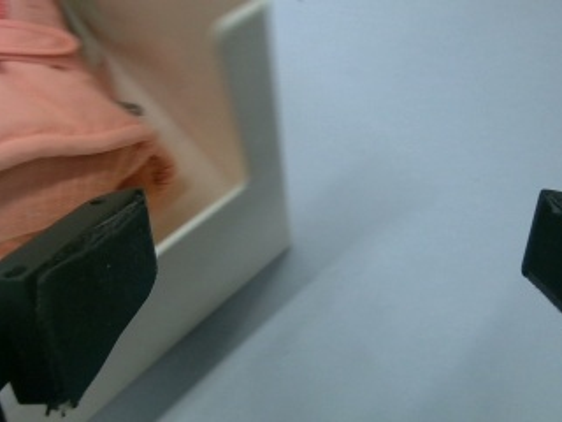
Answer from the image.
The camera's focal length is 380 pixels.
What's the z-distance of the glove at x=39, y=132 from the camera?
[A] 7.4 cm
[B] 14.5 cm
[B] 14.5 cm
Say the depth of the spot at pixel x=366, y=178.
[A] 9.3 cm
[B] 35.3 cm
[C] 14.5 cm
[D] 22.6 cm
[D] 22.6 cm
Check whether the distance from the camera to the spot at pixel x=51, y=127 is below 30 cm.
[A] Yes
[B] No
[A] Yes
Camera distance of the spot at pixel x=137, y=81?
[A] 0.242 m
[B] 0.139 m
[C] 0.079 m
[A] 0.242 m
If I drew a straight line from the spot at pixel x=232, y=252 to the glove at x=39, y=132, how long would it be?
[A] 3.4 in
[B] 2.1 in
[A] 3.4 in
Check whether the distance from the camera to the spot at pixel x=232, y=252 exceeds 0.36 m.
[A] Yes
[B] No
[B] No
